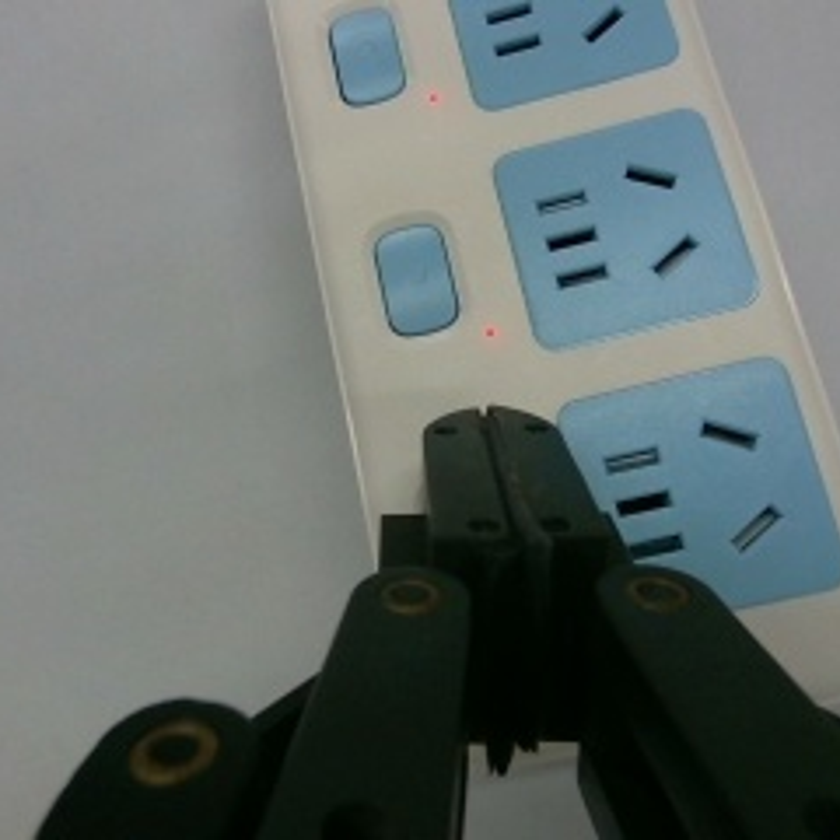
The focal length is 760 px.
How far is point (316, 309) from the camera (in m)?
0.15
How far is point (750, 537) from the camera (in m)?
0.11
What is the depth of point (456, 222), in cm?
12.2
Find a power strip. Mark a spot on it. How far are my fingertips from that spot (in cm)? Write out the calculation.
Where the fingertips would meet: pixel (488, 470), depth ~ 11.4 cm
Power strip: pixel (554, 285), depth ~ 11.7 cm
Forward = object depth - fingertip depth = 11.7 - 11.4 = 0.3 cm
Right of the fingertips ~ 1.1 cm
Down from the fingertips ~ -2.8 cm
Distance = sqrt(forward**2 + right**2 + down**2) = sqrt(0.3**2 + 1.1**2 + (-2.8)**2) = 3.0 cm
